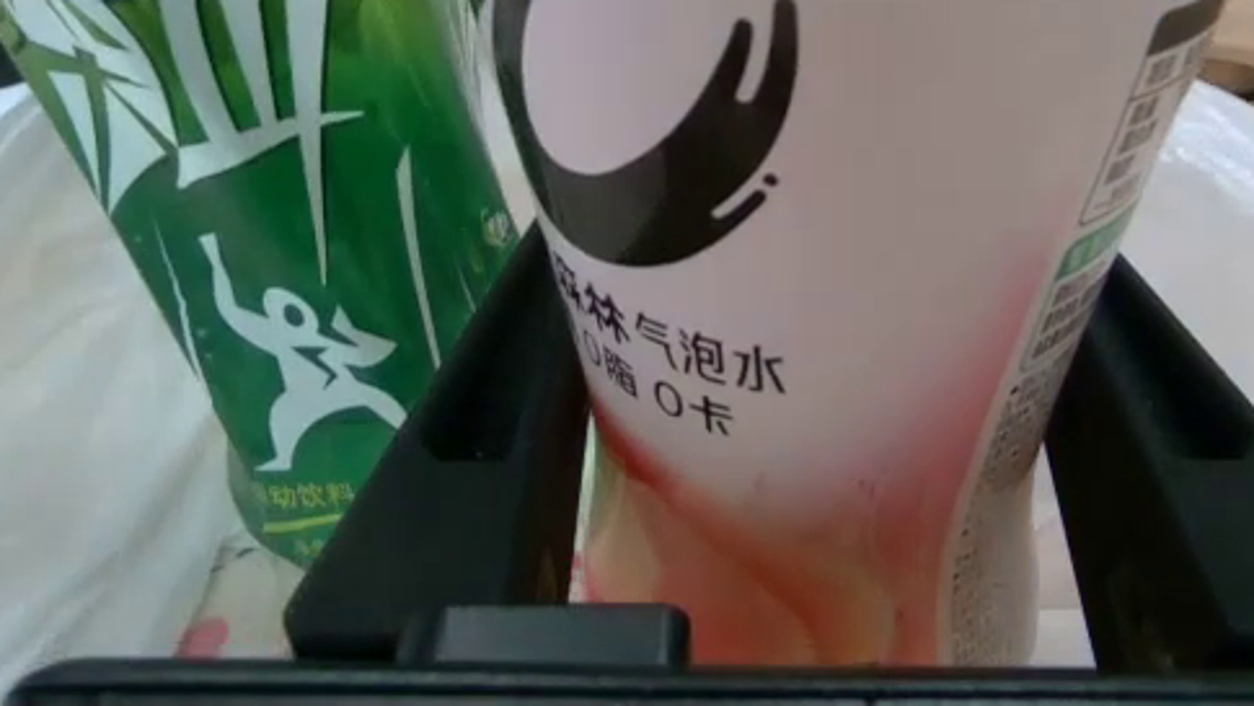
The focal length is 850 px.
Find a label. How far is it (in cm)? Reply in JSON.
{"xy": [218, 24], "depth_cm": 9.5}
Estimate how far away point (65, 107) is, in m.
0.106
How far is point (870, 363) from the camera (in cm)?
6.9
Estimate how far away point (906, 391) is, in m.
0.072
